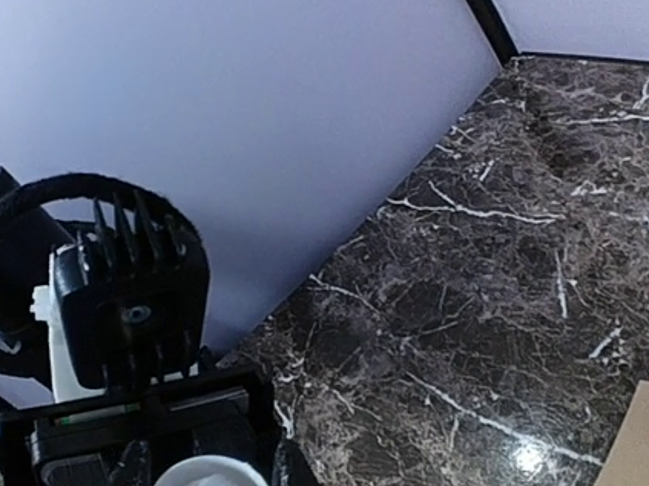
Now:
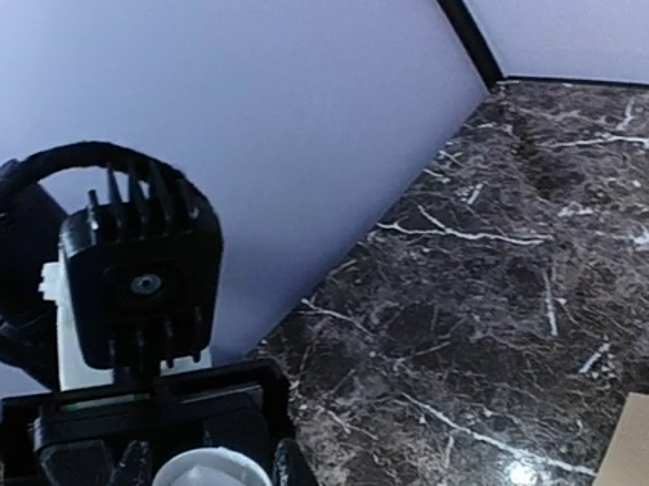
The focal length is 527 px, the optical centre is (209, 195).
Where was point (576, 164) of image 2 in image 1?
[590, 143]
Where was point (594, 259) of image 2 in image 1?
[607, 241]
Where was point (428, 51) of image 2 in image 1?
[441, 24]
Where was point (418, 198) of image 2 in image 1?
[428, 174]
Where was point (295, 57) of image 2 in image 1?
[304, 28]
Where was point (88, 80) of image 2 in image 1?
[92, 51]
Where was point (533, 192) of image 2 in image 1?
[546, 170]
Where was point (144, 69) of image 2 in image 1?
[150, 40]
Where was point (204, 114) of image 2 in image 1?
[211, 85]
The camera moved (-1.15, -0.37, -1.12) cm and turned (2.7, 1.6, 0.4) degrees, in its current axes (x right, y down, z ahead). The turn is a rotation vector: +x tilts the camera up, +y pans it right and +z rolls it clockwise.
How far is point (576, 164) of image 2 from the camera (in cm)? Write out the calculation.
Match in image 1: (590, 143)
Lens distortion: too large to triangulate
Depth ≈ 55.1 cm
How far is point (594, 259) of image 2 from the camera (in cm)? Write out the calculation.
Match in image 1: (607, 241)
Lens distortion: too large to triangulate
Depth ≈ 44.6 cm
